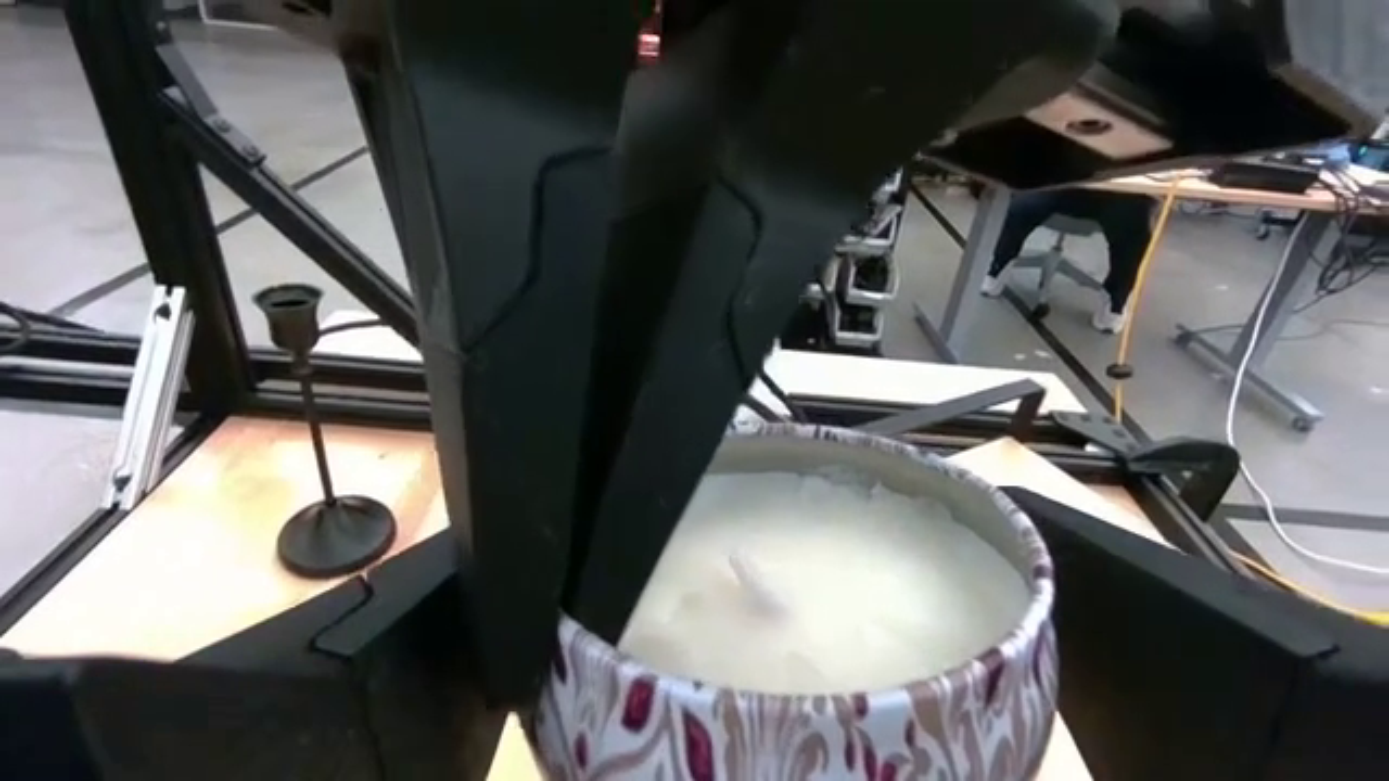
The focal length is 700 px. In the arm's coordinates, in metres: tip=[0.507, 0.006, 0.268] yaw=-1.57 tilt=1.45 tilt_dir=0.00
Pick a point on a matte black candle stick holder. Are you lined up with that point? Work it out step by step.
Matte black candle stick holder: pixel (339, 532)
Spot straight below the gripper: (765, 515)
Offset right in the image ~ -0.218 m
Offset up in the image ~ 0.257 m (measured parallel to the ground, though from here the point appears below the landing spot)
Image right, in the arm's axes = (cos(yaw), sin(yaw)) = (cos(-1.57), sin(-1.57)) = (0.001, -1.000)
Image up, in the arm's axes = (-sin(yaw), cos(yaw)) = (1.000, 0.001)
Move = offset right * image right + offset up * image up = -0.218 * (0.001, -1.000) + 0.257 * (1.000, 0.001) = (0.257, 0.218) m
Target = tip + move = (0.507, 0.006) + (0.257, 0.218) = (0.764, 0.224) m
Distance to move = sqrt(0.257**2 + 0.218**2) = 0.337 m
Lined up (within 0.02 m)? 0.337 >= 0.02, so no
